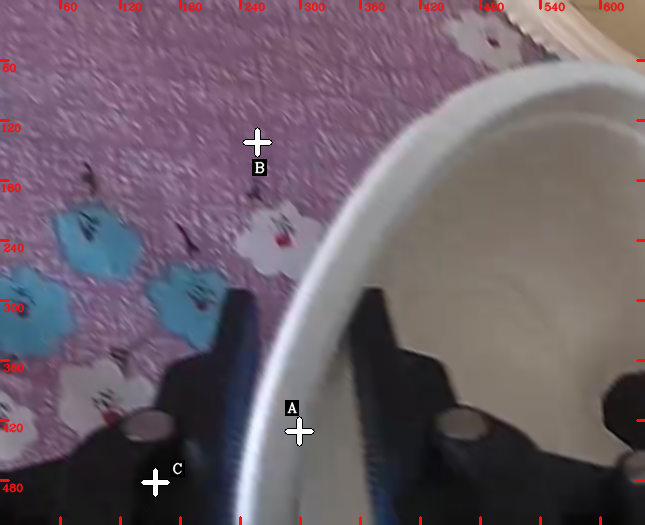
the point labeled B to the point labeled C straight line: 88 mm
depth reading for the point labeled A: 94 mm
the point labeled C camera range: 80 mm
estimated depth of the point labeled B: 144 mm
